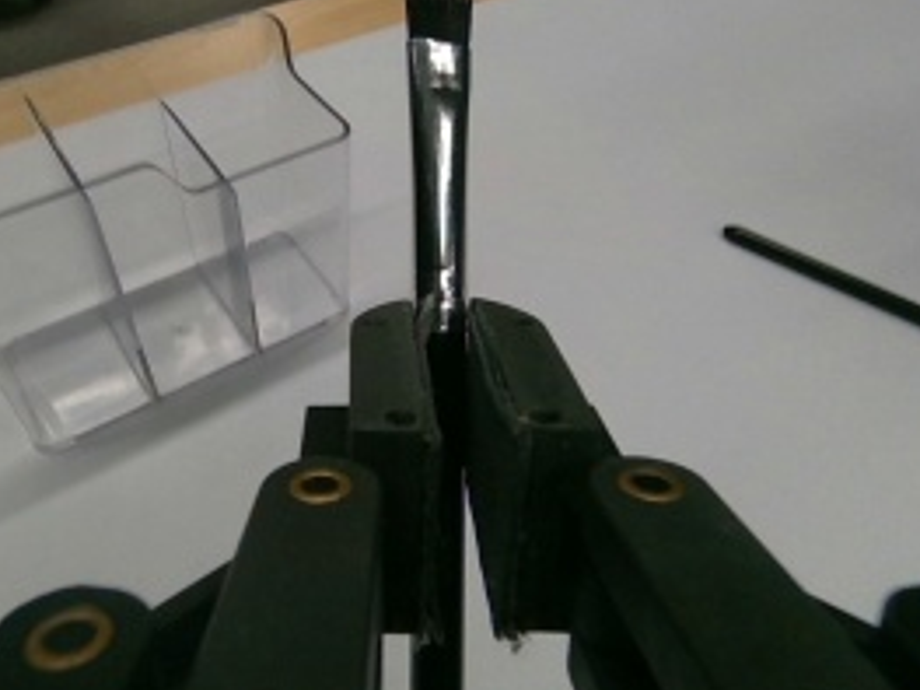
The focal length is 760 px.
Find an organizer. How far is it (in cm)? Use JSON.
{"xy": [124, 201], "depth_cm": 20.9}
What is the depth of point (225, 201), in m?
0.23
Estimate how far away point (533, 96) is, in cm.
40.6
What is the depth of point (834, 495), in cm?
25.3
